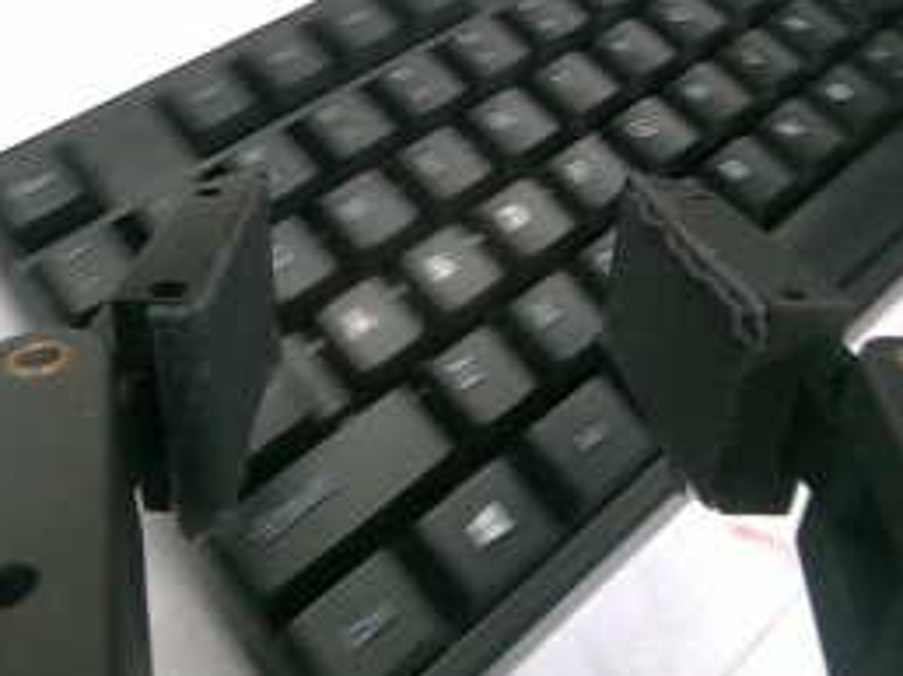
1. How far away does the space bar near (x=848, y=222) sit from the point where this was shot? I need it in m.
0.155 metres.
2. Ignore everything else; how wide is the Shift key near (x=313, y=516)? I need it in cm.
1.6 centimetres.
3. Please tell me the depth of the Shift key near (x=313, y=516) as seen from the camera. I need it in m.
0.117 metres.
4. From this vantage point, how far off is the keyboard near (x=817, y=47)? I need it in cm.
17.6 centimetres.
